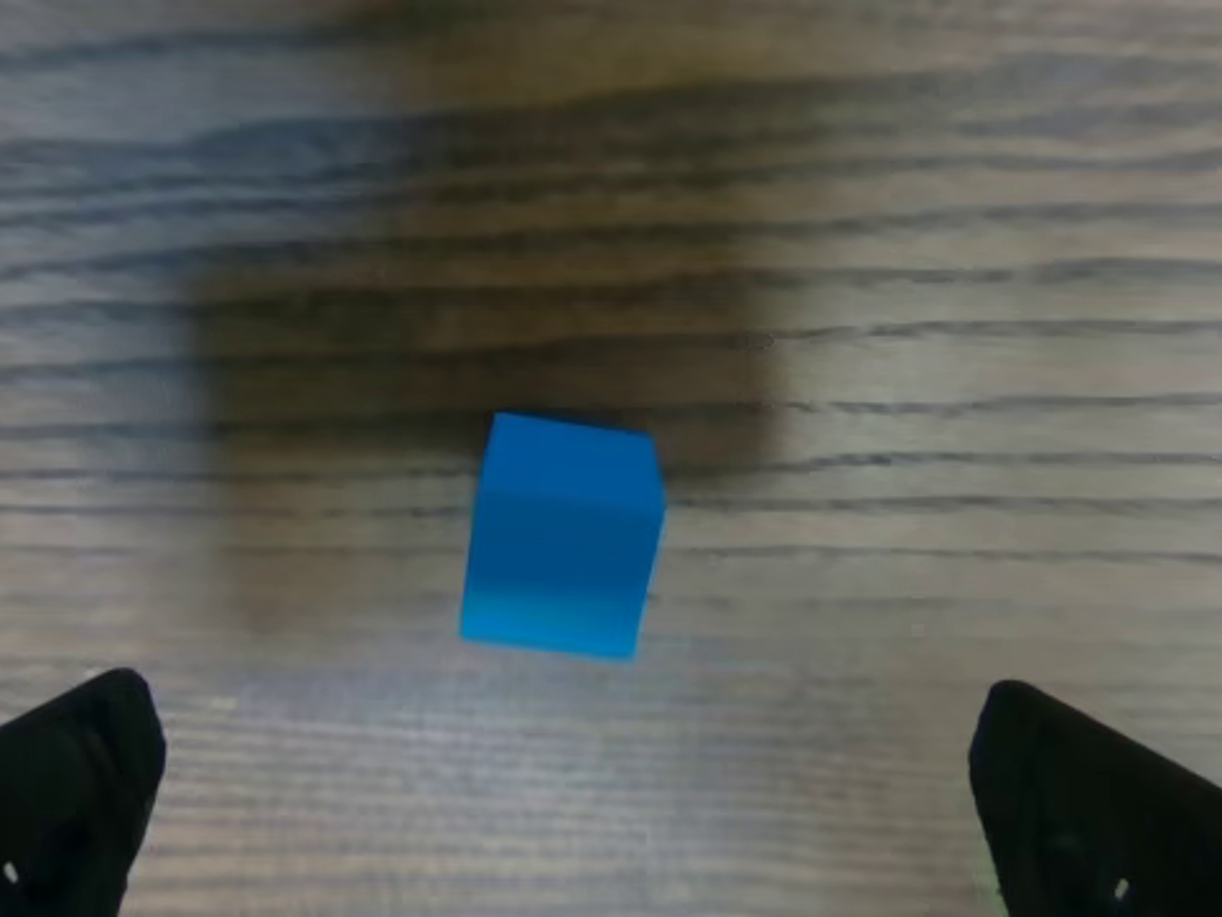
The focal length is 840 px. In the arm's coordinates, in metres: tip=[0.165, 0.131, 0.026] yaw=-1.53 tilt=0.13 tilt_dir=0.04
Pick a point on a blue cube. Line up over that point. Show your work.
Blue cube: at (563, 538)
Going straight down, the gripper lands at: (565, 650)
Offset right in the image ≈ -0.001 m
Offset up in the image ≈ 0.016 m
Image right, in the arm's axes = (cos(yaw), sin(yaw)) = (cos(-1.53), sin(-1.53)) = (0.041, -0.999)
Image up, in the arm's axes = (-sin(yaw), cos(yaw)) = (0.999, 0.041)
Move = offset right · image right + offset up · image up = -0.001 · (0.041, -0.999) + 0.016 · (0.999, 0.041) = (0.016, 0.002) m
Target = tip + move = (0.165, 0.131) + (0.016, 0.002) = (0.181, 0.133) m
Distance to move = √(0.016² + 0.002²) = 0.016 m
Already lined up (within 0.02 m)? 0.016 < 0.02, so yes
